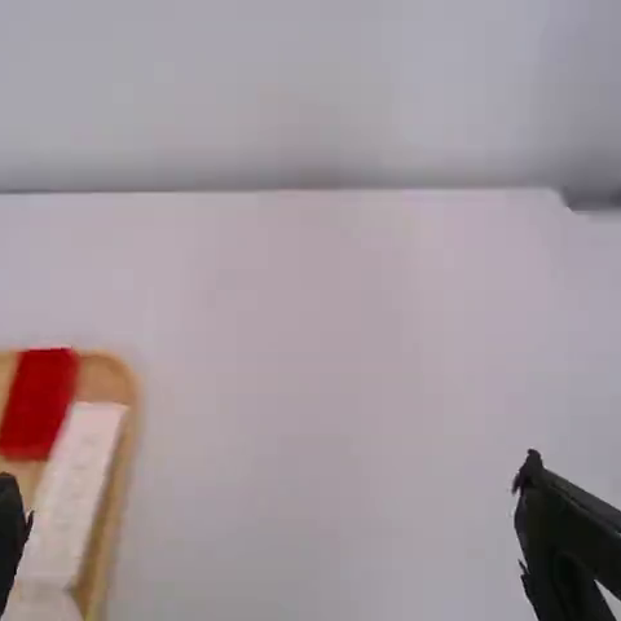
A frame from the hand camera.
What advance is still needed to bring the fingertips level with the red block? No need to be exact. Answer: 17cm
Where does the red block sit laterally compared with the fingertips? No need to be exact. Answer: left 13cm
